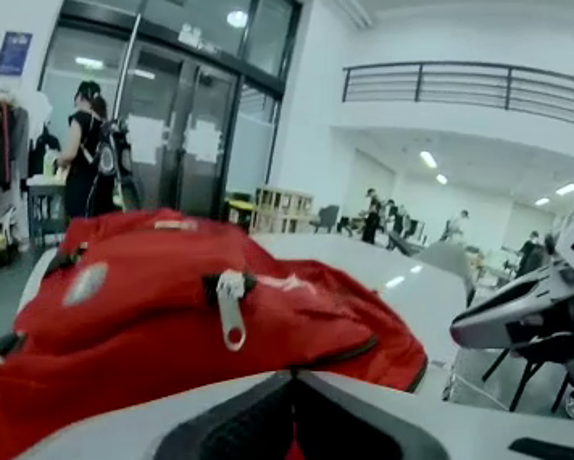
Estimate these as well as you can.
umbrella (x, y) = Not found.
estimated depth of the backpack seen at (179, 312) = 11 cm.
